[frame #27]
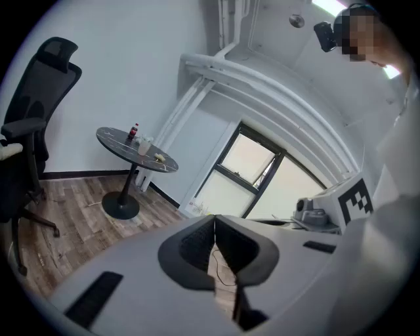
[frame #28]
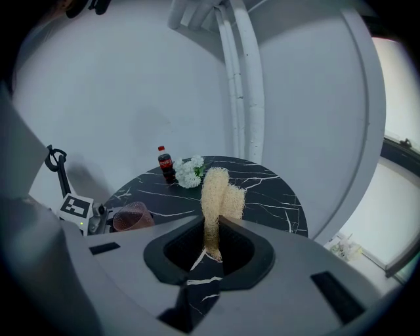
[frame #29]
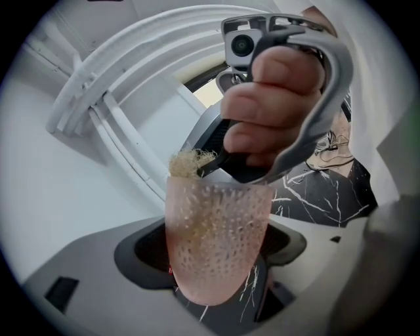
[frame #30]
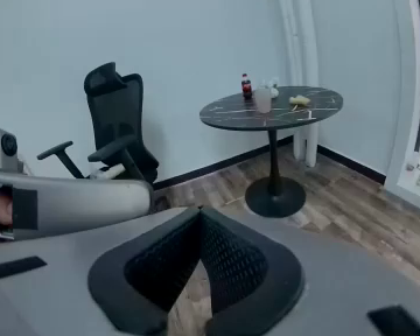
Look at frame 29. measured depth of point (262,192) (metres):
0.07
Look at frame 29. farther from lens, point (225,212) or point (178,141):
point (178,141)
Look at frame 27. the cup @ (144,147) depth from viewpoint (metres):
0.62
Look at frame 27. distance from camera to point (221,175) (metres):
1.70
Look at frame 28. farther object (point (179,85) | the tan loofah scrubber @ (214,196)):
point (179,85)
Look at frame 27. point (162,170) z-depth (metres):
0.65
